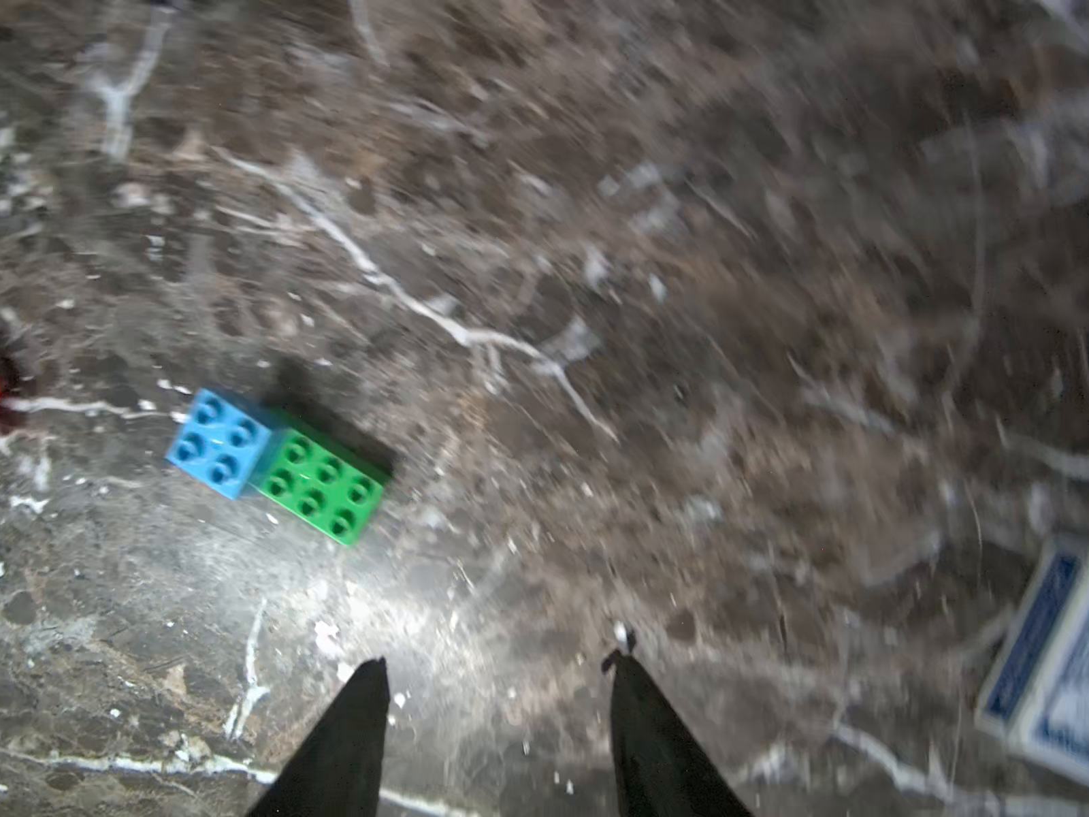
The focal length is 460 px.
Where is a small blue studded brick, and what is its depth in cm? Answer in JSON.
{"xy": [220, 444], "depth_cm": 18.8}
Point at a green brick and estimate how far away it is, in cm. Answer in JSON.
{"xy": [315, 481], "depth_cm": 20.7}
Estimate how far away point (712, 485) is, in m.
0.224
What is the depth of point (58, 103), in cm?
22.0
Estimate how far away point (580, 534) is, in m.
0.226
